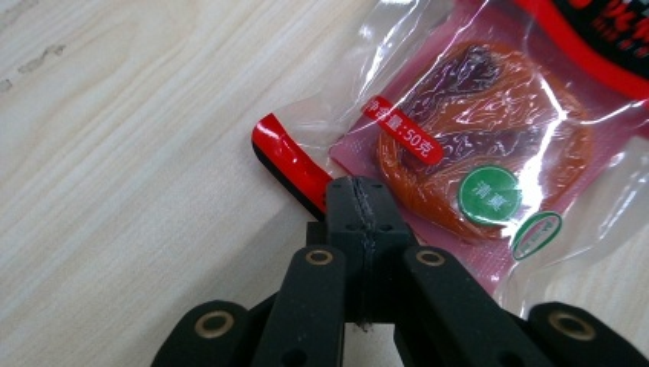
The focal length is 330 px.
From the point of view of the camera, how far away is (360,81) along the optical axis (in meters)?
0.12

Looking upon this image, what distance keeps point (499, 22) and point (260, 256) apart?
0.372 ft

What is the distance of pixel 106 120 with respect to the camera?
12.5cm

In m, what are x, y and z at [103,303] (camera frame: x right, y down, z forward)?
(-0.073, 0.040, 0.109)

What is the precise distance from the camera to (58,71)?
0.13 m

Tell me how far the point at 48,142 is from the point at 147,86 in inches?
1.61

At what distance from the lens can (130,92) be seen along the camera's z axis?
12.8 centimetres

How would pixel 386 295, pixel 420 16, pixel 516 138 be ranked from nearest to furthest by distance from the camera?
pixel 386 295
pixel 516 138
pixel 420 16

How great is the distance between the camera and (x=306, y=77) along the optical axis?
134 millimetres

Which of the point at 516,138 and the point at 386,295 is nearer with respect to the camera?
the point at 386,295

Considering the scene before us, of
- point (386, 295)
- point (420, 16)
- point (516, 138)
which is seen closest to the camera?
point (386, 295)

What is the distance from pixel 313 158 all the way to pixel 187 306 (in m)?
0.07

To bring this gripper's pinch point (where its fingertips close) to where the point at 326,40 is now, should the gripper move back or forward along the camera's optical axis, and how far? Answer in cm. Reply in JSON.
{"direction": "forward", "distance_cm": 2.5}

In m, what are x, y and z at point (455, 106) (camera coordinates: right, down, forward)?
(0.040, -0.024, 0.103)

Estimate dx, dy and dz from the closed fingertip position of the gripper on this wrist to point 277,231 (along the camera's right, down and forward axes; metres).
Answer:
(-0.026, 0.010, 0.004)

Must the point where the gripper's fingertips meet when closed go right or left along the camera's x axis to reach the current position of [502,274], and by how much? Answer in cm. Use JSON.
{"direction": "right", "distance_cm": 4.3}

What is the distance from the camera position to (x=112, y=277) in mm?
111

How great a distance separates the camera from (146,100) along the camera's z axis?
5.03 inches

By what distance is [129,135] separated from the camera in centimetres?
12.4

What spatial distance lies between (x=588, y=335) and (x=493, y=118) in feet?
0.21

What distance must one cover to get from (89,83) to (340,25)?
103 millimetres

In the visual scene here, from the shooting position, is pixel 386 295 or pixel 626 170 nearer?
pixel 386 295

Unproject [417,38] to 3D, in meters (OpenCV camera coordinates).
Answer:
(0.033, -0.052, 0.120)

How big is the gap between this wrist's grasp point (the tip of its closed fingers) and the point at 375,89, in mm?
41

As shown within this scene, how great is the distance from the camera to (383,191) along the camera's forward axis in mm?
93

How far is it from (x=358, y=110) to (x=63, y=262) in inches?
4.42
